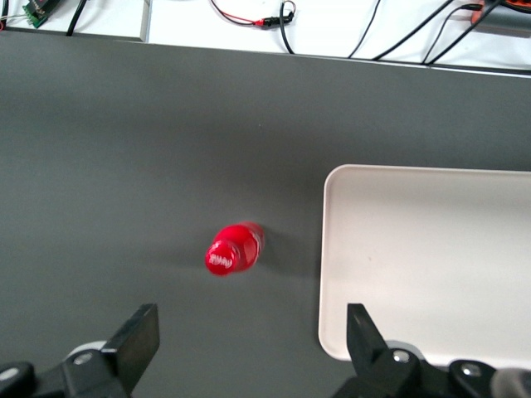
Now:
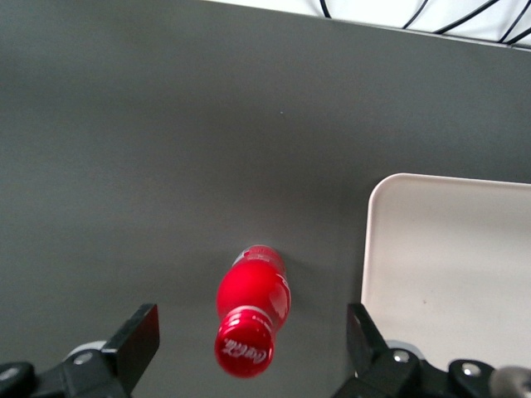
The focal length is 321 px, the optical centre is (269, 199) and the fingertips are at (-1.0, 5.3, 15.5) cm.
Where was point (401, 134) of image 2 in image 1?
[348, 136]
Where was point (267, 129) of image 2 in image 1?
[250, 138]
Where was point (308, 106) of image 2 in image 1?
[279, 119]
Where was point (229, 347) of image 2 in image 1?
[211, 259]
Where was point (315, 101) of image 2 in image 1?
[284, 115]
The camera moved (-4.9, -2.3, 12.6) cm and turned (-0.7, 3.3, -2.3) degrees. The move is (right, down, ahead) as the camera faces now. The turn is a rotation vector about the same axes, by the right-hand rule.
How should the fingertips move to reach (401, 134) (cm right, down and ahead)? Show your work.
Match in image 1: (348, 136)
Lens distortion: small
Corrected for the turn = (348, 136) rotated by (0.7, -3.3, 2.3) degrees = (331, 136)
Parallax in x = 331 − 401 = -70 px
Pixels from centre = 331 − 269 = 62 px
Depth = (focal length × move right − pixels from centre × move ahead) ÷ parallax = (321 × (-4.9) − 62 × 12.6) ÷ (-70) = (-1572.9 − 781.2) ÷ (-70) = -2354.1 ÷ (-70) = 33.6 cm
Right of the camera = (x − centre x) × depth ÷ focal length = (401 − 269) × 33.6 ÷ 321 = 13.8 cm
Down from the camera = (y − centre y) × depth ÷ focal length = (134 − 199) × 33.6 ÷ 321 = -6.8 cm
Offset = (right, down, depth) − fingertips = (13.8, -6.8, 33.6) − (-1.0, 5.3, 15.5) = (14.8, -12.1, 18.1) cm
Would the fingertips close on that exact spot? no
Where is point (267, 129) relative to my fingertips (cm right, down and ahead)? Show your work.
Match in image 1: (250, 138)
Lens distortion: small
Corrected for the turn = (250, 138) rotated by (0.7, -3.3, 2.3) degrees = (234, 133)
Parallax in x = 234 − 267 = -33 px
Pixels from centre = 234 − 269 = -35 px
Depth = (focal length × move right − pixels from centre × move ahead) ÷ parallax = (321 × (-4.9) − (-35) × 12.6) ÷ (-33) = (-1572.9 − (-441)) ÷ (-33) = -1131.9 ÷ (-33) = 34.3 cm
Right of the camera = (x − centre x) × depth ÷ focal length = (267 − 269) × 34.3 ÷ 321 = -0.2 cm
Down from the camera = (y − centre y) × depth ÷ focal length = (129 − 199) × 34.3 ÷ 321 = -7.5 cm
Offset = (right, down, depth) − fingertips = (-0.2, -7.5, 34.3) − (-1.0, 5.3, 15.5) = (0.8, -12.8, 18.8) cm
Would the fingertips close on that exact spot? no
